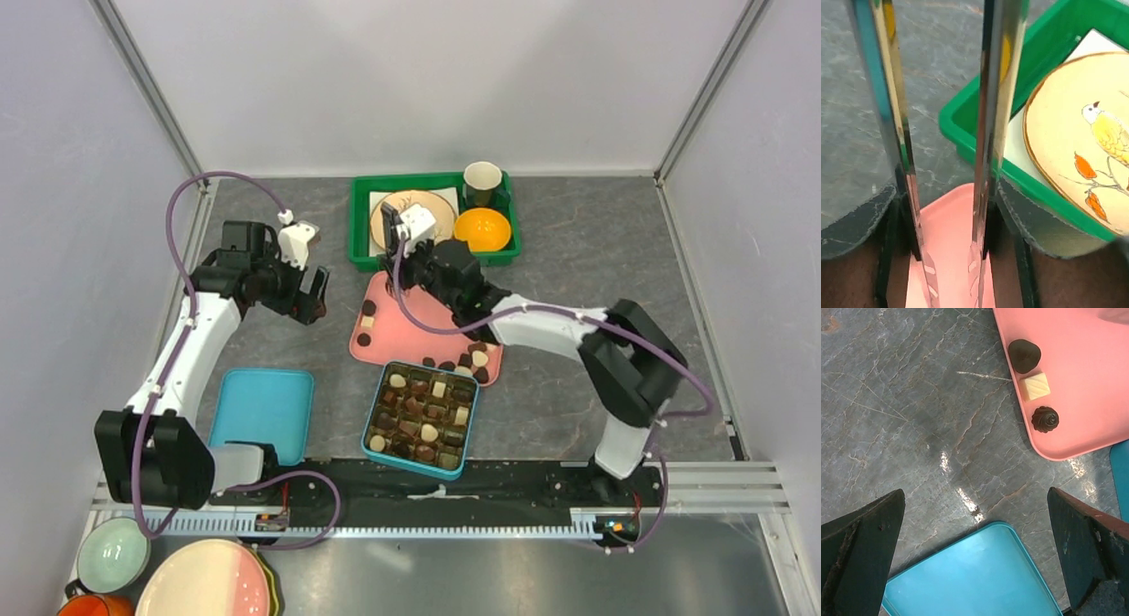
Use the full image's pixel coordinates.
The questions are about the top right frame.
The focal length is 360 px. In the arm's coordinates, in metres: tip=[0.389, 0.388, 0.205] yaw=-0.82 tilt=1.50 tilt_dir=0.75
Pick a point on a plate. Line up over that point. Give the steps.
Plate: pixel (1120, 143)
Spot straight below the gripper: (954, 277)
Error right in the image ≈ 0.155 m
Error up in the image ≈ 0.111 m
Image right, in the arm's axes = (cos(yaw), sin(yaw)) = (cos(-0.82), sin(-0.82)) = (0.682, -0.731)
Image up, in the arm's axes = (-sin(yaw), cos(yaw)) = (0.731, 0.682)
Move = error right × image right + error up × image up = 0.155 × (0.682, -0.731) + 0.111 × (0.731, 0.682) = (0.187, -0.038) m
Goal = tip + move = (0.389, 0.388) + (0.187, -0.038) = (0.576, 0.350) m
Distance to move = √(0.187² + (-0.038)²) = 0.191 m
Already lined up (within 0.02 m)? 0.191 ≥ 0.02, so no
